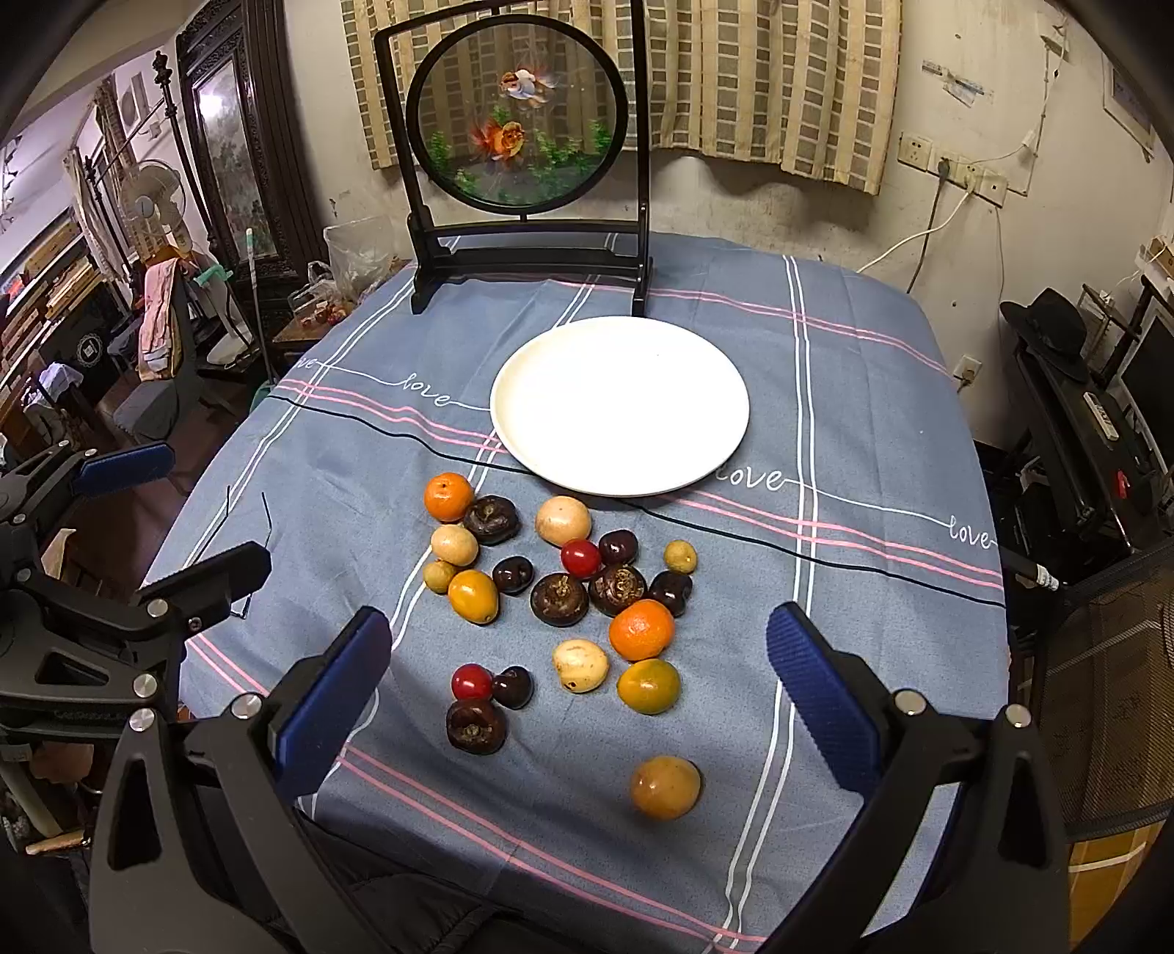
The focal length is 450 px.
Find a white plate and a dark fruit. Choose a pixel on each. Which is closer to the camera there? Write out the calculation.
White plate: at (625, 405), depth ≈ 46.7 cm
Dark fruit: at (617, 588), depth ≈ 33.2 cm
Comparison: 33.2 < 46.7
Answer: dark fruit
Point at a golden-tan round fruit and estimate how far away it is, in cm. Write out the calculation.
Position in the image: (470, 591)
Opposite edges: (461, 572), (487, 623)
Span in pixels = √((487 - 461)² + (623 - 572)²) = 57 px
Physical span ≈ 4.4 cm
Depth = focal length · physical span / span in pixels = 450 · 4.4 / 57 = 34.7 cm
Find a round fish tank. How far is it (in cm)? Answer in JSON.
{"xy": [515, 104], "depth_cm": 42.2}
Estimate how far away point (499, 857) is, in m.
0.22
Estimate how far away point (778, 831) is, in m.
0.22
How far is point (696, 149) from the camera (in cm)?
88.1
